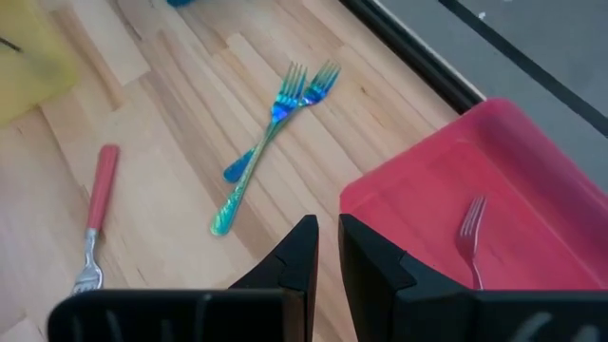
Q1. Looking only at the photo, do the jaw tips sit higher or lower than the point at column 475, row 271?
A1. The jaw tips are higher in the photo.

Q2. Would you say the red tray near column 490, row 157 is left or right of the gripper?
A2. I'm going with right.

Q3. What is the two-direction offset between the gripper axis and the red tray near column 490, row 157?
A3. The gripper should go 0.188 meters to the right and 0.042 meters down.

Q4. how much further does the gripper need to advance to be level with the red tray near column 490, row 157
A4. About 0.212 meters, forward only.

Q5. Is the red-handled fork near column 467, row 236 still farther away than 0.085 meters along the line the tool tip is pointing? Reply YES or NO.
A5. YES.

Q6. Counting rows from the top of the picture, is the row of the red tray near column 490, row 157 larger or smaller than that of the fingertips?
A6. The row number is smaller for the red tray near column 490, row 157.

